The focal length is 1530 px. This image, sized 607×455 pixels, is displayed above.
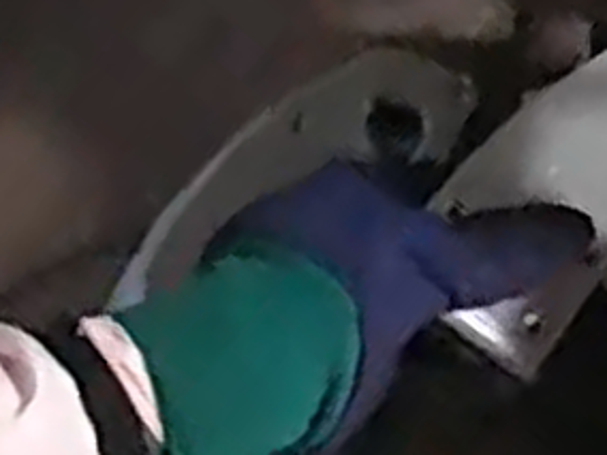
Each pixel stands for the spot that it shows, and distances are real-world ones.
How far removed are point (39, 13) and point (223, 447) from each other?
0.302 metres

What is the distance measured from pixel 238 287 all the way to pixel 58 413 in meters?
0.072

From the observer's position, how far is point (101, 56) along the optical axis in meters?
0.694

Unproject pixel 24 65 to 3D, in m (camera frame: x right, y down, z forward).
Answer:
(-0.125, -0.073, 0.691)

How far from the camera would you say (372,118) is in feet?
1.999

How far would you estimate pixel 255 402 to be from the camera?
1.515ft

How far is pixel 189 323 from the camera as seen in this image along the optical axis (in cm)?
46.2

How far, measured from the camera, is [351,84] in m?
0.610

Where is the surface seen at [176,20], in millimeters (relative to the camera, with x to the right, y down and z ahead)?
(-58, -94, 699)

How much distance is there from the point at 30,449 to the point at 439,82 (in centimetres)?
25.6

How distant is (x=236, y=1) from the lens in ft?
2.300

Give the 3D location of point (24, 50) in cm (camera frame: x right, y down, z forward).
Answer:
(-12.5, -8.0, 69.3)

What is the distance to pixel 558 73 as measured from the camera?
1.732ft

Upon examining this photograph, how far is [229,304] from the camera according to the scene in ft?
1.531

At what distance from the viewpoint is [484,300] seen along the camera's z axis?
497 millimetres

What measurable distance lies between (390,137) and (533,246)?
0.409 ft
